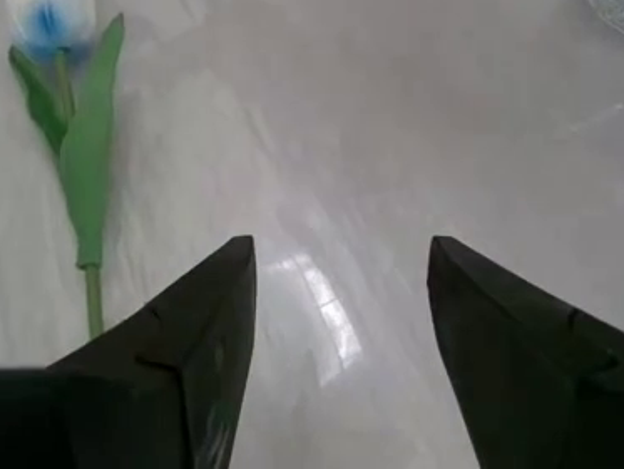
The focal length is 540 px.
Q1. In the camera image, with column numbers increasing rightward, does the leaf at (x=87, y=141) have a smaller or larger column number than the gripper?
A1. smaller

Q2. Turning the photo 90 degrees so its left edge becomes the bottom, would the leaf be below or above the gripper?
A2. below

